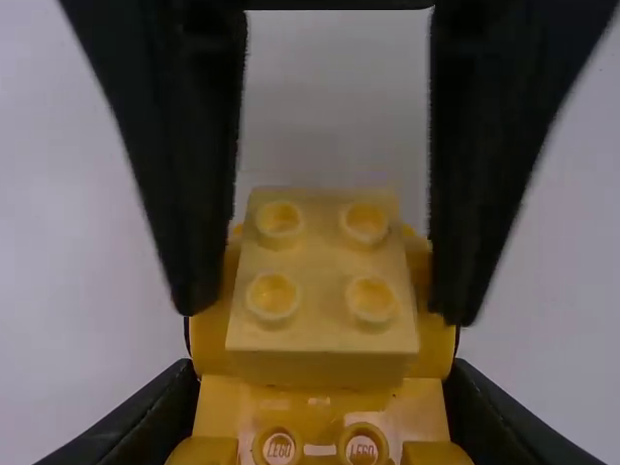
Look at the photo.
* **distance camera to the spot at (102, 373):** 11 centimeters.
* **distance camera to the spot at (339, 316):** 7 centimeters.
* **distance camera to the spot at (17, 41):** 20 centimeters.
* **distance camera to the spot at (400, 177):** 14 centimeters.
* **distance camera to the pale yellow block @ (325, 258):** 7 centimeters.
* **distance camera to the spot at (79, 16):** 5 centimeters.
